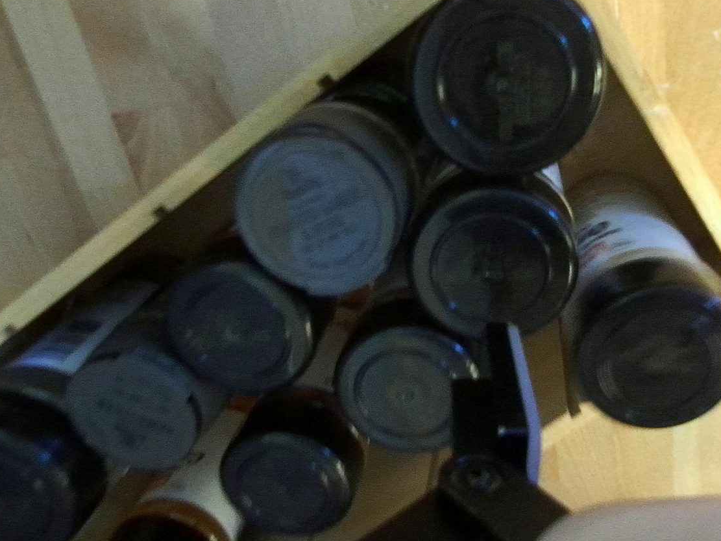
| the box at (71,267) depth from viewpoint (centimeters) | 21.6 |
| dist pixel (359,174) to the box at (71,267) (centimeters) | 10.3 |
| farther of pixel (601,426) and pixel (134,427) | pixel (601,426) |
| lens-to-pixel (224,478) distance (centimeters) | 22.0 |
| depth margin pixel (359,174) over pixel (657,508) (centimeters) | 8.8 |
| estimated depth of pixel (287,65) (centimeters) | 27.9 |
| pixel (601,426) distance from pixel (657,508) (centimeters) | 26.3 |
